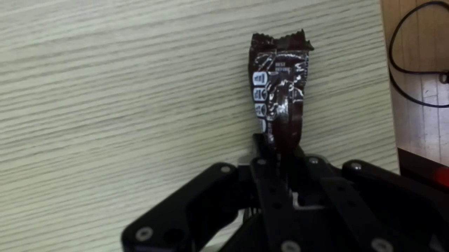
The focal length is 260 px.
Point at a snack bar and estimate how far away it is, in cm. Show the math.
Pixel: (280, 92)
Edge pixels: (268, 145), (283, 37)
Apparent span = sqrt((283 - 268)^2 + (145 - 37)^2) = 109 px
Actual span ≈ 6.2 cm
Depth = focal length * actual span / apparent span = 260 * 6.2 / 109 = 14.8 cm
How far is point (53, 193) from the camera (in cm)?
17.2
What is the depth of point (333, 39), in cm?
16.7
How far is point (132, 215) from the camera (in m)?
0.18
